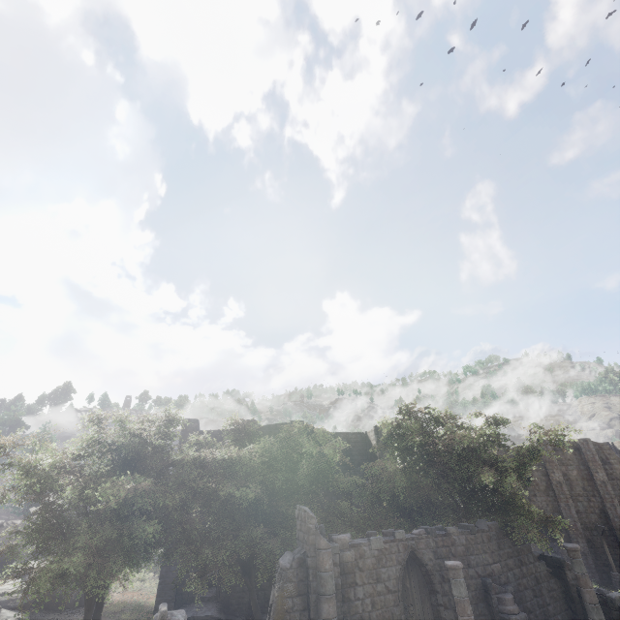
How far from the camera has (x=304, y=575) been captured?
11820 mm

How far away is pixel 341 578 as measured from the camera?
40.2 feet

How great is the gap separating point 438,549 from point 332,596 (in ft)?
19.2

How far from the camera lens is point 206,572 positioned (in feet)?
50.2

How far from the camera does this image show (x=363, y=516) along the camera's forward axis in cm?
1931

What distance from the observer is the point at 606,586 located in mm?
28078

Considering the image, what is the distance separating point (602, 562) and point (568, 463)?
843cm

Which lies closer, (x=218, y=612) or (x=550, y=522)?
(x=550, y=522)

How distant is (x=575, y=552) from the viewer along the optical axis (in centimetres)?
1389

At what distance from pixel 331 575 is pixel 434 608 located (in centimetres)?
548

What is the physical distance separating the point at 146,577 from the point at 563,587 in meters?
31.8

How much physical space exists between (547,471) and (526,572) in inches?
913

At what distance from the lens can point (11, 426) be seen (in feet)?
171

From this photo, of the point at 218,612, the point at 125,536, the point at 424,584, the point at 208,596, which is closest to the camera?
the point at 125,536

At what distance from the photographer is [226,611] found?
68.6ft

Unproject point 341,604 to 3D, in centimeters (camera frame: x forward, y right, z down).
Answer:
(1163, 118, 1107)

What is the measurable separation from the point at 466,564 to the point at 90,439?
18.1 m

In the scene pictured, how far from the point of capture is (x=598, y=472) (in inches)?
1277

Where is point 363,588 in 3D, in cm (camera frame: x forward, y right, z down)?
(1240, 215, 1114)

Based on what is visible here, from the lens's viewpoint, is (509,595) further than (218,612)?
No

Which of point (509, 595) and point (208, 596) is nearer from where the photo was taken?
point (509, 595)

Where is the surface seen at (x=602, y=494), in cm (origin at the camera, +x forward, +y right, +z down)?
(3156, 2974, 1879)

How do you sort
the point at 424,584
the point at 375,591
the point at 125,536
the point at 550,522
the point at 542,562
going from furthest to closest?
the point at 550,522
the point at 542,562
the point at 424,584
the point at 375,591
the point at 125,536
